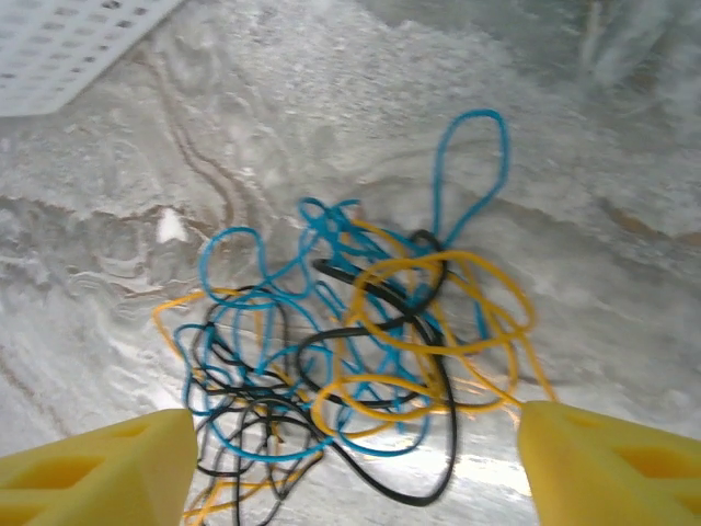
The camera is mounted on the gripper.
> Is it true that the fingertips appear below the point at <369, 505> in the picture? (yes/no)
No
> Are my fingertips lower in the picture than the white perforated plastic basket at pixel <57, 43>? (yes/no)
Yes
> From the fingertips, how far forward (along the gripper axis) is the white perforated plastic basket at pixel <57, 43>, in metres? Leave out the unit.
0.138
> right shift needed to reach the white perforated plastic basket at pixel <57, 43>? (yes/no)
No
